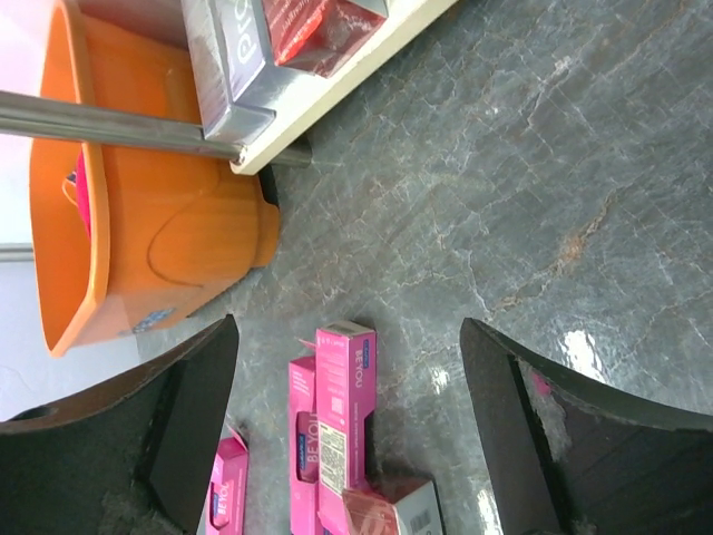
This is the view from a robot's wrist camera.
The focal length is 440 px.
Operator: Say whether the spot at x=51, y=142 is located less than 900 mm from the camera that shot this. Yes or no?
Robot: yes
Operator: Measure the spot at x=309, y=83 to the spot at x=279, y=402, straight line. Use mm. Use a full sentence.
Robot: The straight-line distance between the spot at x=309, y=83 and the spot at x=279, y=402 is 318 mm.
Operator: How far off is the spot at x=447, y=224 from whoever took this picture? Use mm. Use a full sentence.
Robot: Seen from the camera, the spot at x=447, y=224 lies at a depth of 285 mm.
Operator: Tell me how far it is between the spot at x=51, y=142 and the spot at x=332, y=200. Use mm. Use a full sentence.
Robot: A string stretched from the spot at x=51, y=142 to the spot at x=332, y=200 would measure 426 mm.
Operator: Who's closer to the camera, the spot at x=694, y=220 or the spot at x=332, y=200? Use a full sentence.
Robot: Of the spot at x=332, y=200 and the spot at x=694, y=220, the one nearer the lens is the spot at x=694, y=220.
